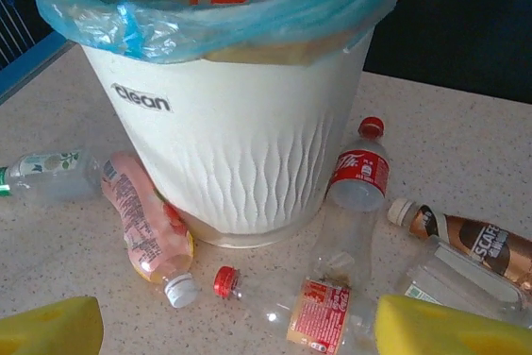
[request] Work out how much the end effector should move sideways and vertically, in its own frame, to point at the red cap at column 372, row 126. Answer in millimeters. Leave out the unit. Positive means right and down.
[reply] 181, 82
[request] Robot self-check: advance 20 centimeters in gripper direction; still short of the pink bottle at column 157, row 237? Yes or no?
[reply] yes
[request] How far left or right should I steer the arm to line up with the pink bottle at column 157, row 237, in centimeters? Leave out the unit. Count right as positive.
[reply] -7.7
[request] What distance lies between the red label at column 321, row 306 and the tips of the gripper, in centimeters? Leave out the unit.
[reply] 25.5
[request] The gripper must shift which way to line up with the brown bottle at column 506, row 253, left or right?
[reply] right
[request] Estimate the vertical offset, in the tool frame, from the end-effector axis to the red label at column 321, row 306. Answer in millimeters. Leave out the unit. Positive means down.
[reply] 172
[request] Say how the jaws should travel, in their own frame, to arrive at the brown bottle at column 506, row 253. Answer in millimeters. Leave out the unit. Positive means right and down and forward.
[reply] 255, 143, 209
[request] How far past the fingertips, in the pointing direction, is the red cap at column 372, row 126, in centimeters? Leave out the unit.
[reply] 39.5
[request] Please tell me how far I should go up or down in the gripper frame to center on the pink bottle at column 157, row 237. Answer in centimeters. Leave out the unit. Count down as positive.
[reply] 14.9
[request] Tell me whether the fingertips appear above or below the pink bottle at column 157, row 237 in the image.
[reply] below
